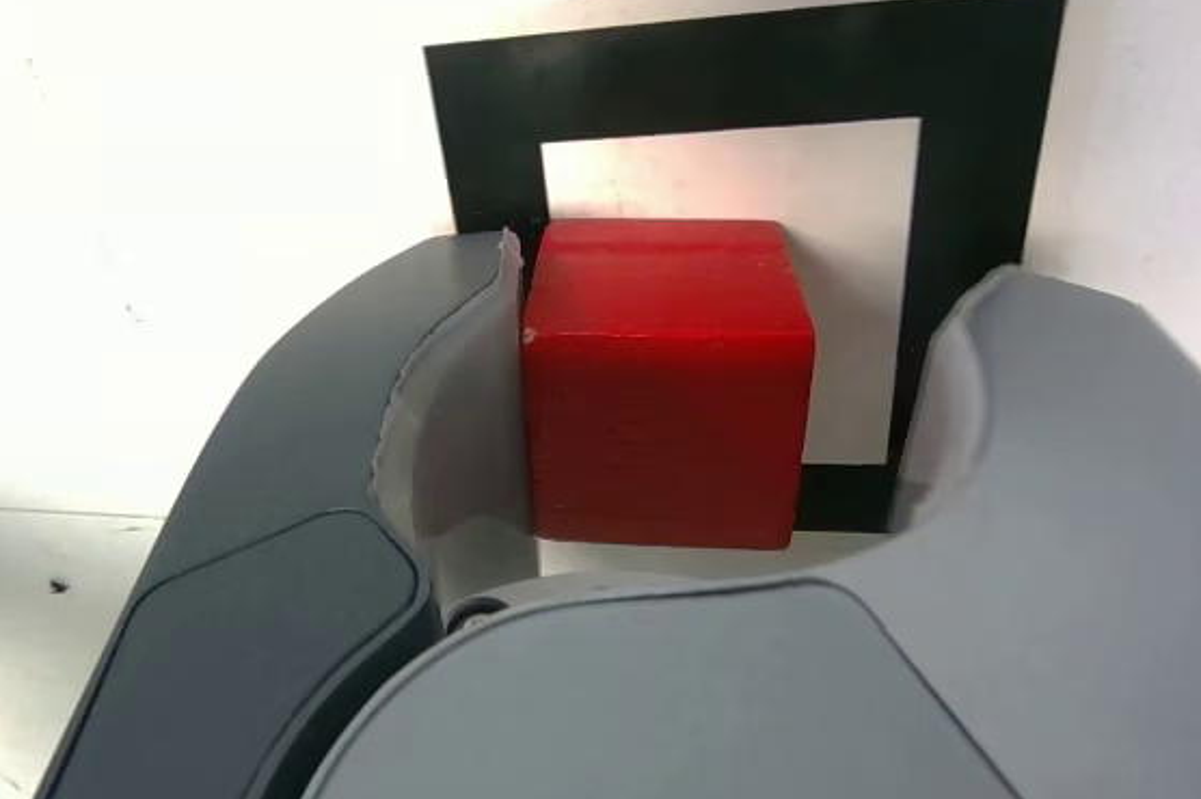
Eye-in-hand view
Can you tell how far the red cube near x=668, y=329 is from the camera?
A: 11.6 centimetres B: 26.0 centimetres C: 7.8 centimetres D: 17.4 centimetres
Answer:
A
Would a 6 centimetres slot accommodate the red cube near x=668, y=329 widthwise?
A: No B: Yes
Answer:
B
